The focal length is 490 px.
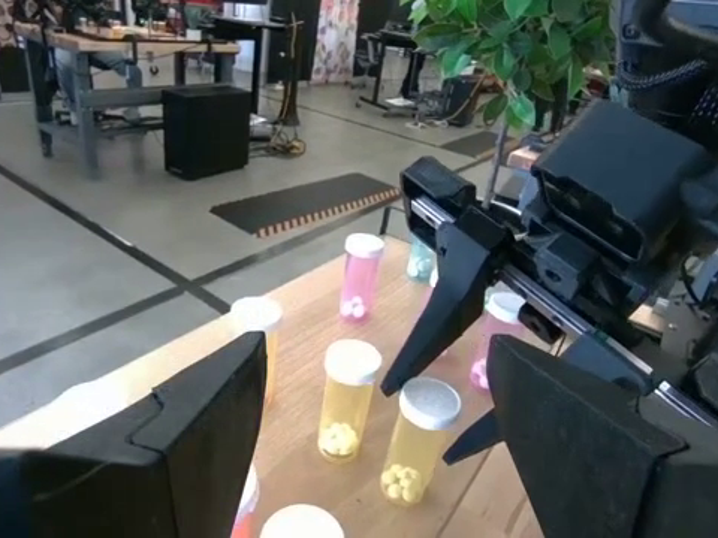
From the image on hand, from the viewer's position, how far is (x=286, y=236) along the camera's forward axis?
2743 mm

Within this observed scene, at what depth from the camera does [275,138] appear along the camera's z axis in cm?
419.5

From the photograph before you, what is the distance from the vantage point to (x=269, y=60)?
4.90 metres

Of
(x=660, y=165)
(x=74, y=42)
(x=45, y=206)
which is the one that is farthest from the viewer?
(x=74, y=42)

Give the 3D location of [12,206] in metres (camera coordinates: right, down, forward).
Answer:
(-1.916, -0.343, 2.594)

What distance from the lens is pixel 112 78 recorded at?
11.035 feet

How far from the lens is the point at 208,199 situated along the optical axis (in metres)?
3.07

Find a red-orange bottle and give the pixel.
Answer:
[247,501]

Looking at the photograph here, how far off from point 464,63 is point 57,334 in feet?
5.95

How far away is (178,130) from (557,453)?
345.2cm

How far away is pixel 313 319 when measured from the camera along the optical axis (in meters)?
0.35

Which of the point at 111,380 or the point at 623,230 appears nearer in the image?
the point at 623,230

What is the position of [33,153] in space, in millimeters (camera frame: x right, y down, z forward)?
(-2308, -822, 3336)

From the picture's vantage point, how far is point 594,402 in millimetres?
74

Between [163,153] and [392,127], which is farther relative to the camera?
[392,127]

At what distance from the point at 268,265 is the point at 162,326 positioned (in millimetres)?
677

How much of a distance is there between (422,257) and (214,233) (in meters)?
2.40

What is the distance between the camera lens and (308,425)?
0.27 meters
